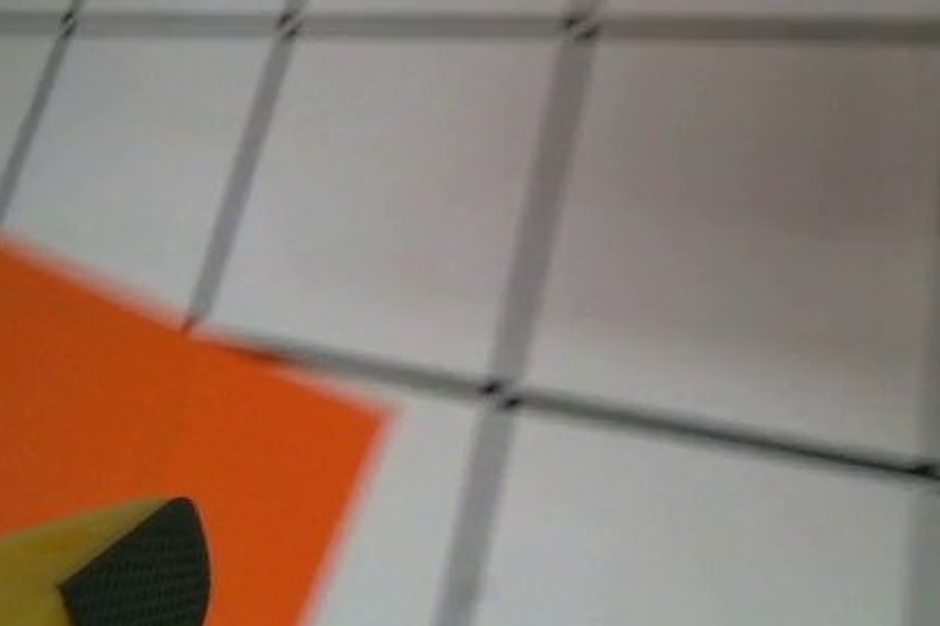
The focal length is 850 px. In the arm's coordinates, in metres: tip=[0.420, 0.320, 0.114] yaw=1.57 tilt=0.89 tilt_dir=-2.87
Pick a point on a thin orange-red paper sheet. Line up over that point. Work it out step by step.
Thin orange-red paper sheet: at (43, 399)
Where the gripper would land: (735, 550)
Error right in the image ~ -0.203 m
Error up in the image ~ 0.046 m
Image right, in the arm's axes = (cos(yaw), sin(yaw)) = (cos(1.57), sin(1.57)) = (0.001, 1.000)
Image up, in the arm's axes = (-sin(yaw), cos(yaw)) = (-1.000, 0.001)
Move = error right * image right + error up * image up = -0.203 * (0.001, 1.000) + 0.046 * (-1.000, 0.001) = (-0.046, -0.203) m
Target = tip + move = (0.420, 0.320) + (-0.046, -0.203) = (0.374, 0.117) m
Distance to move = sqrt((-0.046)**2 + (-0.203)**2) = 0.208 m
Lined up before moving (within 0.02 m)? 0.208 >= 0.02, so no
